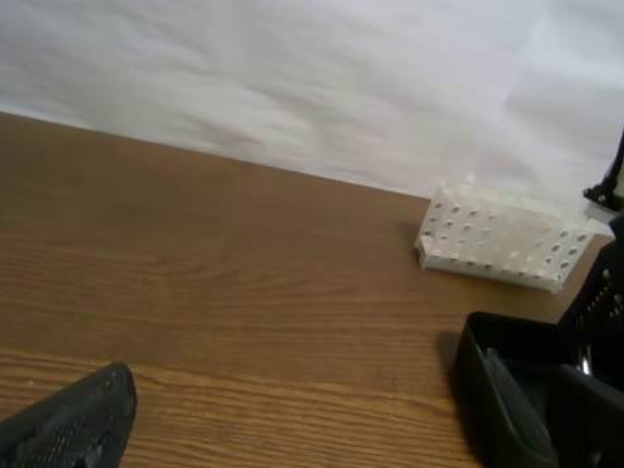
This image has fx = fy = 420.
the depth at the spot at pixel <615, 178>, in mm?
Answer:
Around 313 mm
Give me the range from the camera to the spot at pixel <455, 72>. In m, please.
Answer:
Around 0.559 m
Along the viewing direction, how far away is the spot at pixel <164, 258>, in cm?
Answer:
Around 39.9 cm
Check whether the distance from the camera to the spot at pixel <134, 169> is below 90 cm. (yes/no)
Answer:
Yes
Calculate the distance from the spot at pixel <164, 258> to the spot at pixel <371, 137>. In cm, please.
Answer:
Around 34.7 cm
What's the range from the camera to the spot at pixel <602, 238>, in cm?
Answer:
Around 68.3 cm
